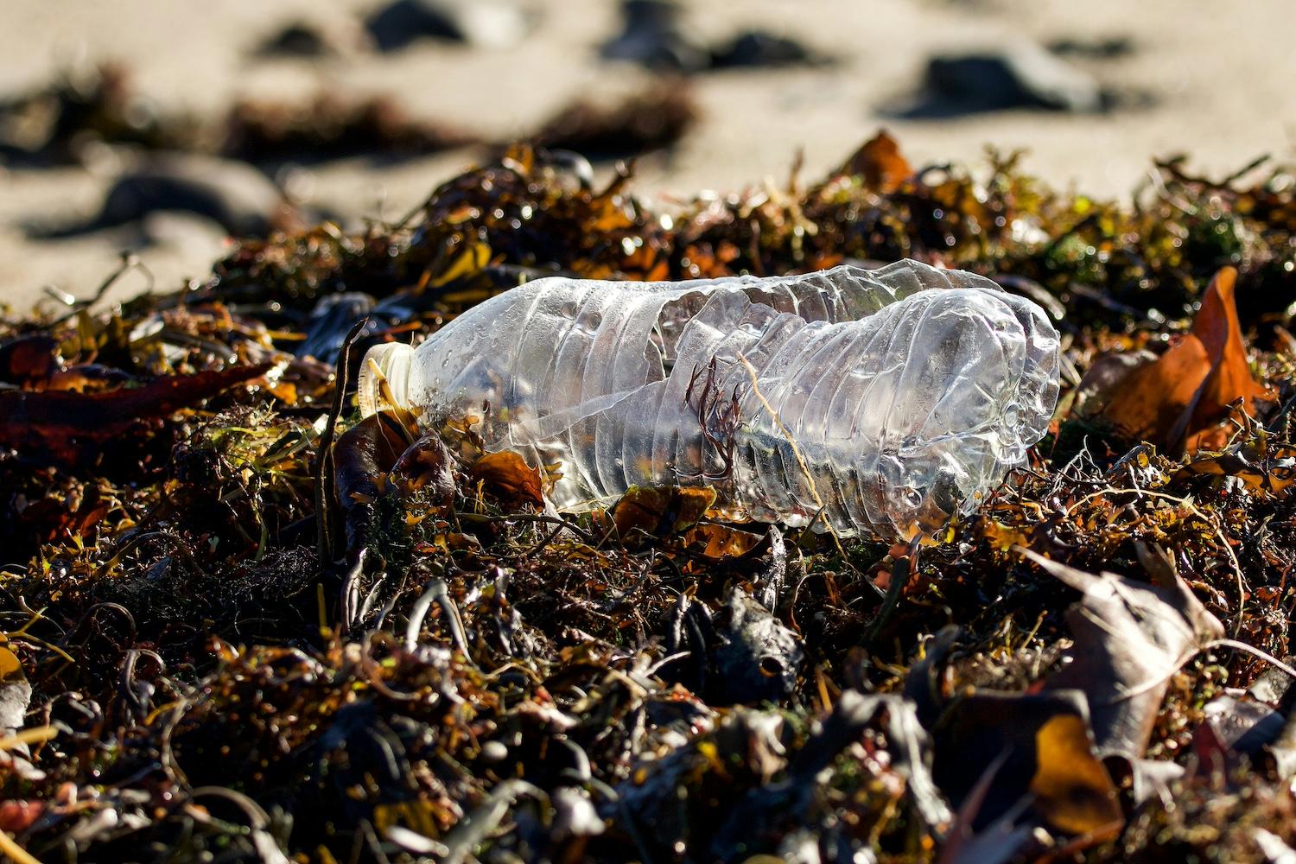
<question>Quick one: is the plastic water bottle at (753, 390) under 2 inches wide?</question>
<answer>no</answer>
<question>Give an estimate of the distance between the curled leaf at (1191, 380) and the brown dried leaf at (1127, 648). Report lengths in inches. A rough figure will do. Answer in a sentence.</question>
<answer>I'd say 6 inches.</answer>
<question>What size is the plastic water bottle at (753, 390) along its longest edge? Report lengths in inches. A rough figure will do. Tell me briefly.</question>
<answer>8 inches.</answer>
